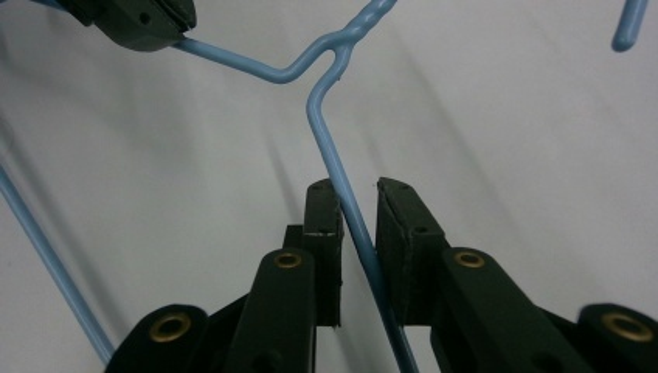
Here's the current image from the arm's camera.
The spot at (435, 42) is 0 mm above the table.
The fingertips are 18 mm off the table.
